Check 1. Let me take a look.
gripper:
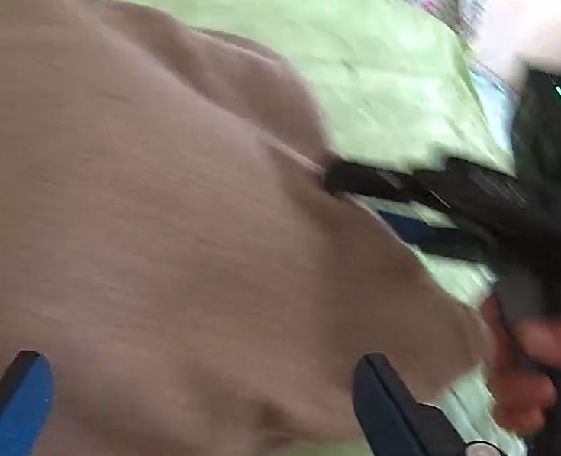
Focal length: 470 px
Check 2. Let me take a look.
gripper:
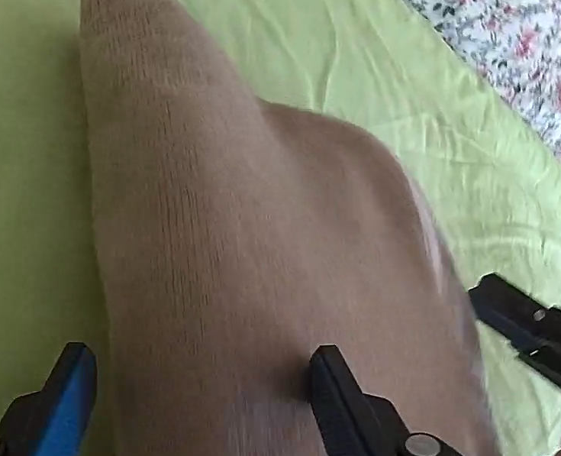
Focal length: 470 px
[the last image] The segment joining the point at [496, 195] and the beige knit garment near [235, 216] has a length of 46.4 cm.
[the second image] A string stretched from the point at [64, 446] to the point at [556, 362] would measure 29.5 cm.
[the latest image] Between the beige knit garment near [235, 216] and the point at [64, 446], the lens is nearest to the point at [64, 446].
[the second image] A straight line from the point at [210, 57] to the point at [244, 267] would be 9.2 cm long.
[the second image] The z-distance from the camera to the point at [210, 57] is 17.8 cm.
